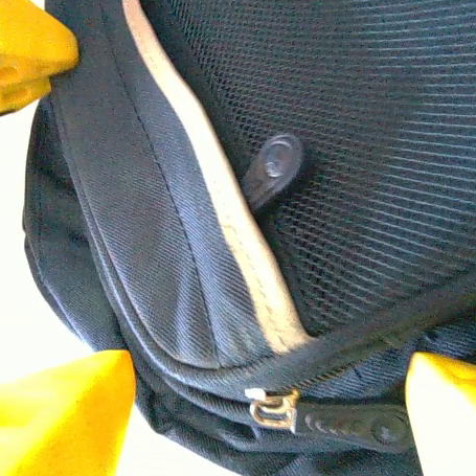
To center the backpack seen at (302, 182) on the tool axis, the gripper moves 0.8 cm right and 3.7 cm up.
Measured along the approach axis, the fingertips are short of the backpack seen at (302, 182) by 2.6 cm.
